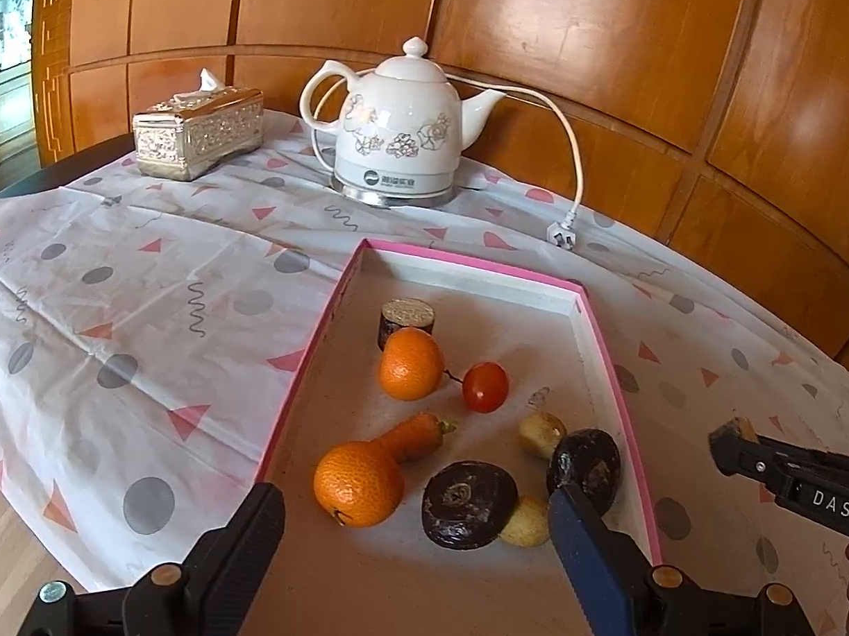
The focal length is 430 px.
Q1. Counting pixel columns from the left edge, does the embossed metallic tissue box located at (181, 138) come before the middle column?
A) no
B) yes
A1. B) yes

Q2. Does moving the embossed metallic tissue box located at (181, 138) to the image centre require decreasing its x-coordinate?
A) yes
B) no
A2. B) no

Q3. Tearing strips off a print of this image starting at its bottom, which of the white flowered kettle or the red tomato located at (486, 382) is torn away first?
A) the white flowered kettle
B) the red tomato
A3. B) the red tomato

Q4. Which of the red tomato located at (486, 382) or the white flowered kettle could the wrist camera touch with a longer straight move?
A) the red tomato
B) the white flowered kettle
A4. B) the white flowered kettle

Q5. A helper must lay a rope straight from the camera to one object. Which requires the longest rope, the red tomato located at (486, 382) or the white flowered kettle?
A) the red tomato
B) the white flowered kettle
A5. B) the white flowered kettle

